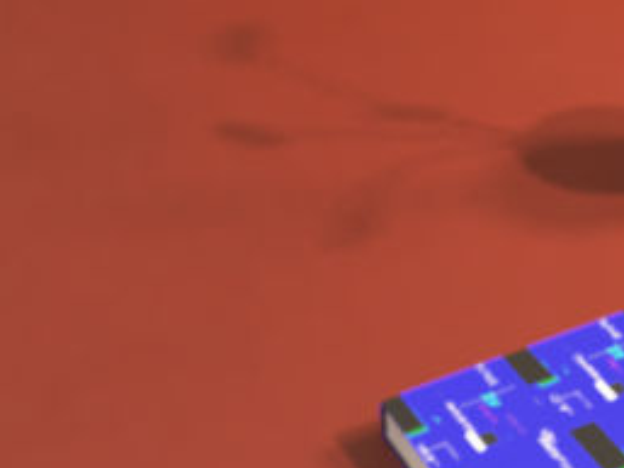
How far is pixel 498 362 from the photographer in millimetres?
832

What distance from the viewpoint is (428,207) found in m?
0.992

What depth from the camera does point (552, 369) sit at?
0.824 metres

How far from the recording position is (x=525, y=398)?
80.8 centimetres

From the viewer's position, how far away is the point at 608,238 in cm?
95.0

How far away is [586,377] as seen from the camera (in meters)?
0.817

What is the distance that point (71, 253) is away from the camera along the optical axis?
0.985m

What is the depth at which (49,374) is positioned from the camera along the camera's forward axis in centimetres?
89.5

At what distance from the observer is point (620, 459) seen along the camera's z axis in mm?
767
